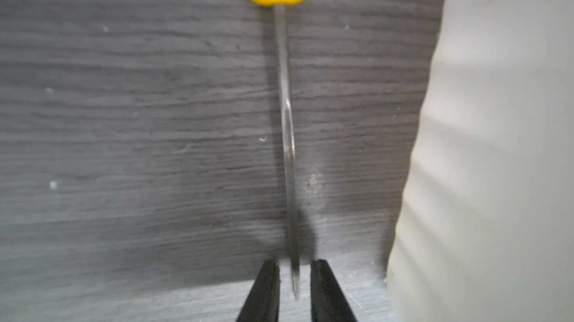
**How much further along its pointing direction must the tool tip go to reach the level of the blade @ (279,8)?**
0.7 cm.

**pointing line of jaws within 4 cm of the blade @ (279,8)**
No.

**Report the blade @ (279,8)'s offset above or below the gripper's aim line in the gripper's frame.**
9.1 cm up.

